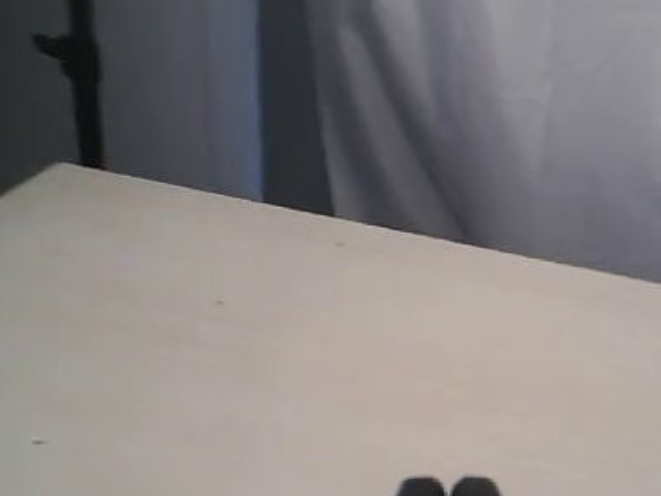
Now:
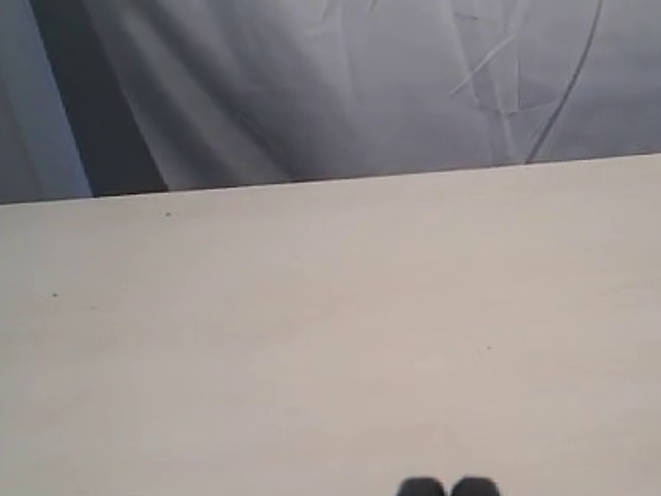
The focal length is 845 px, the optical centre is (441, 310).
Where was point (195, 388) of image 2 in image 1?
[319, 452]
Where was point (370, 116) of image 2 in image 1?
[549, 189]
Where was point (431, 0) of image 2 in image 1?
[647, 95]
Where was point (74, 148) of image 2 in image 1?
[256, 135]
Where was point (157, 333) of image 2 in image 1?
[295, 376]
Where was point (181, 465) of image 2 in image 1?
out of view
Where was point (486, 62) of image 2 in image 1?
out of view
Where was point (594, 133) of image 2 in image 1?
out of view
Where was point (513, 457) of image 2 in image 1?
out of view
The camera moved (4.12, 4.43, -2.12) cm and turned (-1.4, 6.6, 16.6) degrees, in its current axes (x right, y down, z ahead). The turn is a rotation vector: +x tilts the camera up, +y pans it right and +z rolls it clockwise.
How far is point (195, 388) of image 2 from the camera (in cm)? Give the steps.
Match in image 1: (319, 452)
Lens distortion: small
Corrected for the turn = (319, 452) rotated by (1.4, -6.6, -16.6) degrees = (264, 477)
Disparity in y = 477 − 388 = 89 px
Pixels from centre = 477 − 310 = 167 px
Depth = (focal length × move down − pixels from centre × move ahead) ÷ disparity = (845 × 4.43 − 167 × (-2.12)) ÷ 89 = (3743.35 − (-354.04)) ÷ 89 = 4097.39 ÷ 89 = 46.0 cm
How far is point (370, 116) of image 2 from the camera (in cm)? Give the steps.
Match in image 1: (549, 189)
Lens distortion: small
Corrected for the turn = (549, 189) rotated by (1.4, -6.6, -16.6) degrees = (411, 157)
Disparity in x = 411 − 370 = 41 px
Pixels from centre = 411 − 441 = -30 px
Depth = (focal length × move right − pixels from centre × move ahead) ÷ disparity = (845 × 4.12 − (-30) × (-2.12)) ÷ 41 = (3481.4 − 63.6) ÷ 41 = 3417.8 ÷ 41 = 83.4 cm
